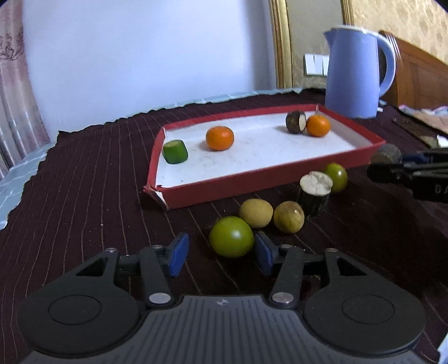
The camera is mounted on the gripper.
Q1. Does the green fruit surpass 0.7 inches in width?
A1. Yes

